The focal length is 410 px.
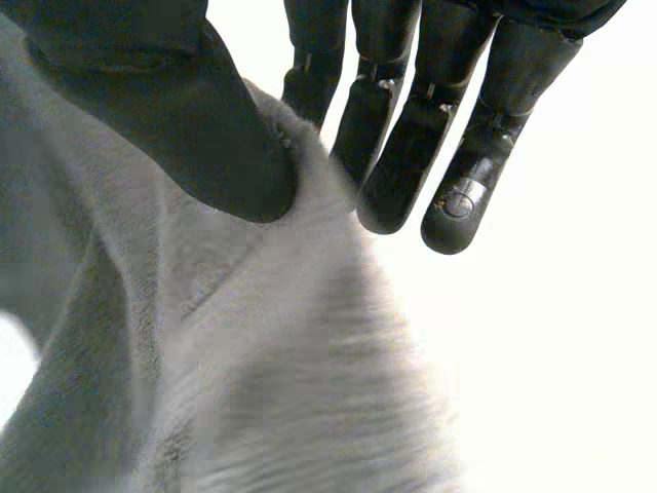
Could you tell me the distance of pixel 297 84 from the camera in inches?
5.66
